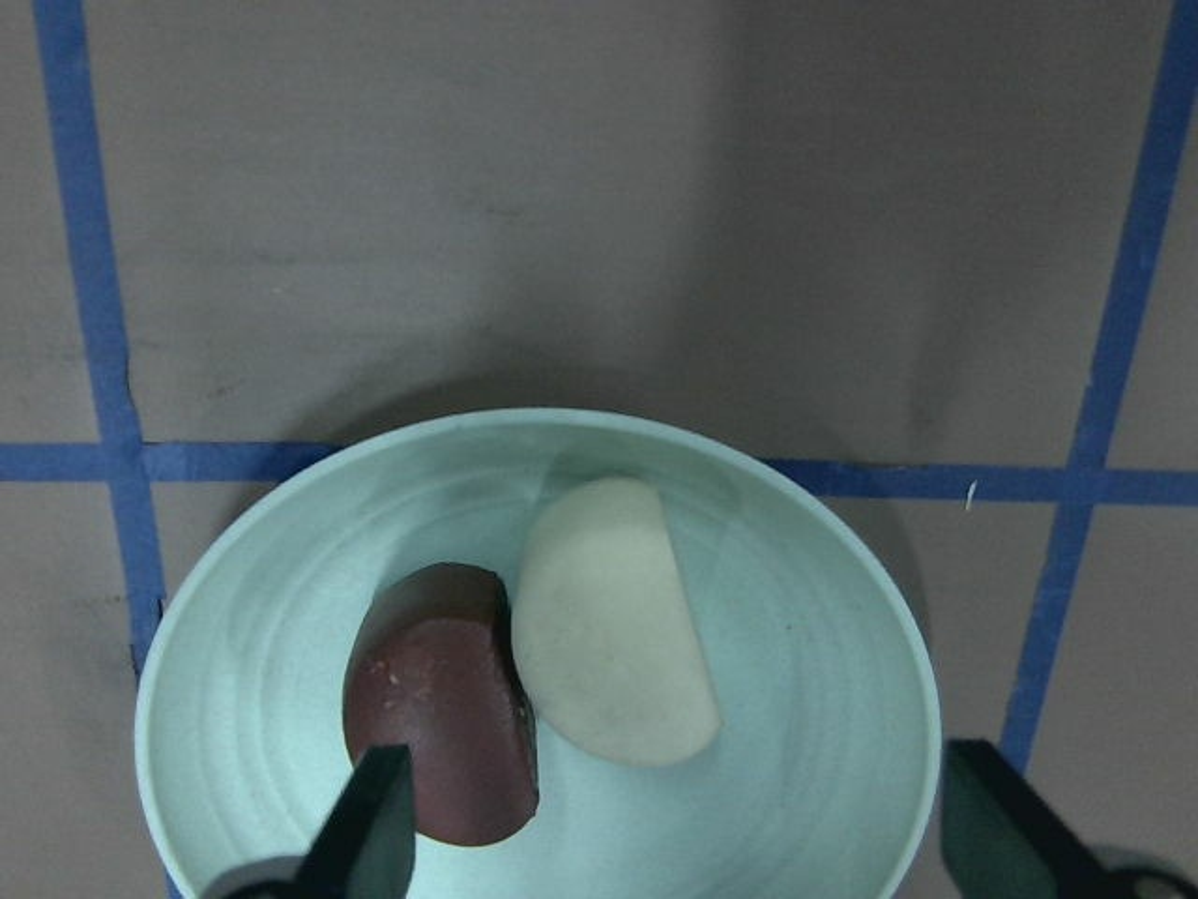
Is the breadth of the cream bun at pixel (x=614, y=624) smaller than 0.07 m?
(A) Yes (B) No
(A) Yes
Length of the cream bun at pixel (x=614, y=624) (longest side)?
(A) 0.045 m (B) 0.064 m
(B) 0.064 m
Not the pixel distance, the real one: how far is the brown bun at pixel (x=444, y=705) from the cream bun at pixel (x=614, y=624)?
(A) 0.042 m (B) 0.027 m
(A) 0.042 m
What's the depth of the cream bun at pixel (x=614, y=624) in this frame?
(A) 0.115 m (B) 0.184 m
(B) 0.184 m
